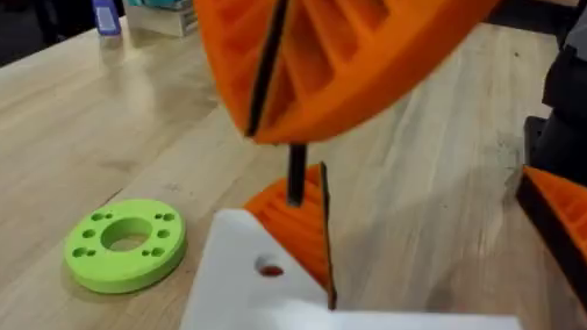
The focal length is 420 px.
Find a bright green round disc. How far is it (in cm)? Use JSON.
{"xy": [109, 270], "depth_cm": 31.3}
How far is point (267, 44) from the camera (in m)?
0.10
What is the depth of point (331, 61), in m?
0.09
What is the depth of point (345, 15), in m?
0.09
